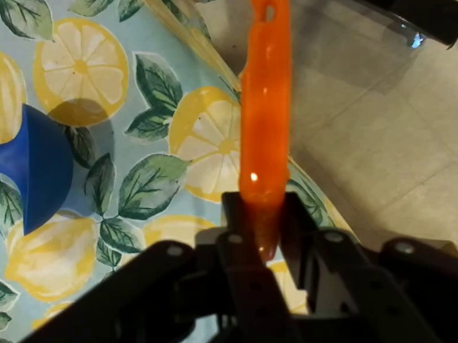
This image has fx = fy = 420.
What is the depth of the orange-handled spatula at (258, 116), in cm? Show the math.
Actual size ≈ 1.7 cm
Endpoints: (240, 116), (289, 117)
Size in the image = √((289 − 240)² + (117 − 116)²) = 49 px
Distance from the camera = focal length × actual size / size in the image = 420 × 1.7 / 49 = 14.6 cm
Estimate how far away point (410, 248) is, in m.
0.119
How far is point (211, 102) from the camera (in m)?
0.281
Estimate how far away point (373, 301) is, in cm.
9.2
